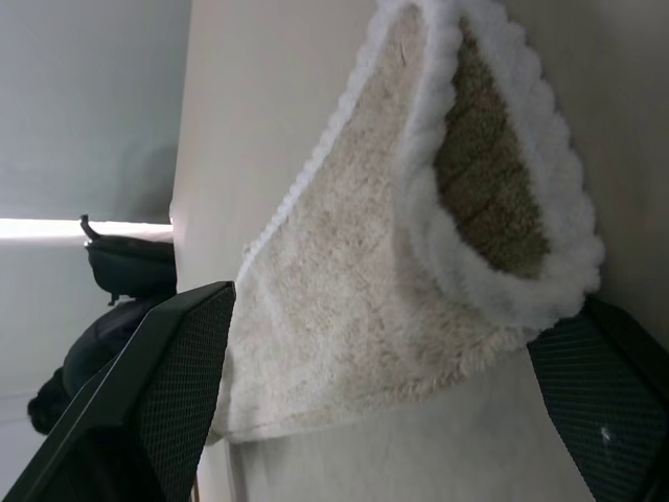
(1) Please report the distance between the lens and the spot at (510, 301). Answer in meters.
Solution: 0.077 meters
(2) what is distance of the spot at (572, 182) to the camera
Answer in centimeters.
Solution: 7.9 centimeters
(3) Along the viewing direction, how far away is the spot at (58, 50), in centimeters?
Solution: 85.9 centimeters
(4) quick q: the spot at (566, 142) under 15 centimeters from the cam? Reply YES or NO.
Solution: YES
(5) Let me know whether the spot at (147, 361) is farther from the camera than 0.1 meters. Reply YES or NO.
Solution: NO
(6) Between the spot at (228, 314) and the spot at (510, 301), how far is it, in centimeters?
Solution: 6.2 centimeters
